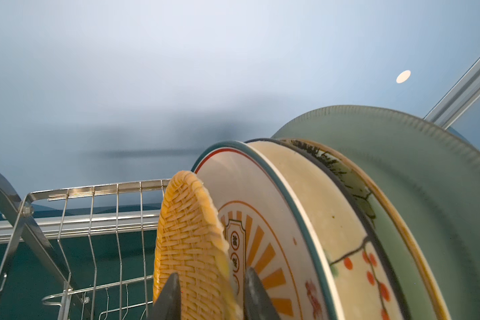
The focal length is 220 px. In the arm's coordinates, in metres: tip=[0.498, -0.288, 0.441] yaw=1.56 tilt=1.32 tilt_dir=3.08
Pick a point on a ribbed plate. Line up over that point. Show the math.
Ribbed plate: pixel (432, 189)
Where the gripper would land: (193, 314)
Offset right in the picture ~ 0.105 m
Offset up in the picture ~ 0.032 m
Picture right, in the arm's axes = (cos(yaw), sin(yaw)) = (cos(1.56), sin(1.56)) = (0.011, 1.000)
Picture up, in the arm's axes = (-sin(yaw), cos(yaw)) = (-1.000, 0.011)
Move = offset right * picture right + offset up * picture up = 0.105 * (0.011, 1.000) + 0.032 * (-1.000, 0.011) = (-0.031, 0.105) m
Goal = tip + move = (0.498, -0.288) + (-0.031, 0.105) = (0.467, -0.183) m
Length of the move = sqrt((-0.031)**2 + 0.105**2) = 0.109 m
Lined up before moving (within 0.02 m)? 0.109 >= 0.02, so no
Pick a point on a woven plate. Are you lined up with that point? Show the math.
Woven plate: pixel (192, 242)
Where the gripper would land: (193, 314)
Offset right in the picture ~ -0.004 m
Offset up in the picture ~ 0.027 m
Picture right, in the arm's axes = (cos(yaw), sin(yaw)) = (cos(1.56), sin(1.56)) = (0.011, 1.000)
Picture up, in the arm's axes = (-sin(yaw), cos(yaw)) = (-1.000, 0.011)
Move = offset right * picture right + offset up * picture up = -0.004 * (0.011, 1.000) + 0.027 * (-1.000, 0.011) = (-0.027, -0.004) m
Goal = tip + move = (0.498, -0.288) + (-0.027, -0.004) = (0.471, -0.292) m
Length of the move = sqrt((-0.027)**2 + (-0.004)**2) = 0.027 m
Lined up (within 0.02 m)? 0.027 >= 0.02, so no
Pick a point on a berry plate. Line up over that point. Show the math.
Berry plate: pixel (342, 242)
Where the gripper would land: (193, 314)
Offset right in the picture ~ 0.050 m
Offset up in the picture ~ 0.008 m
Picture right, in the arm's axes = (cos(yaw), sin(yaw)) = (cos(1.56), sin(1.56)) = (0.011, 1.000)
Picture up, in the arm's axes = (-sin(yaw), cos(yaw)) = (-1.000, 0.011)
Move = offset right * picture right + offset up * picture up = 0.050 * (0.011, 1.000) + 0.008 * (-1.000, 0.011) = (-0.007, 0.050) m
Goal = tip + move = (0.498, -0.288) + (-0.007, 0.050) = (0.491, -0.238) m
Length of the move = sqrt((-0.007)**2 + 0.050**2) = 0.050 m
Lined up before moving (within 0.02 m)? 0.050 >= 0.02, so no
